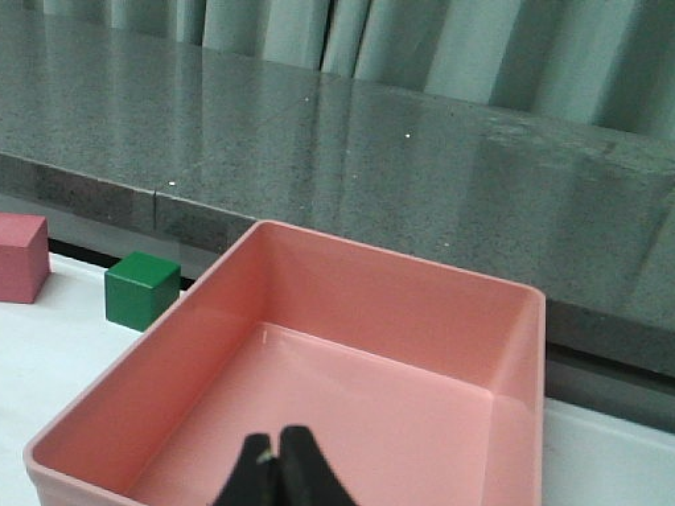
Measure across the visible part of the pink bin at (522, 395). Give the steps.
Actual size ≈ 25.7 cm
Edges: (69, 407), (541, 437)
Size in pixels = √((541 - 69)² + (437 - 407)²) = 473 px
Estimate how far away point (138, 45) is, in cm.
111.4
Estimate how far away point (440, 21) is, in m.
1.09
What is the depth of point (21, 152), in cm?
63.8
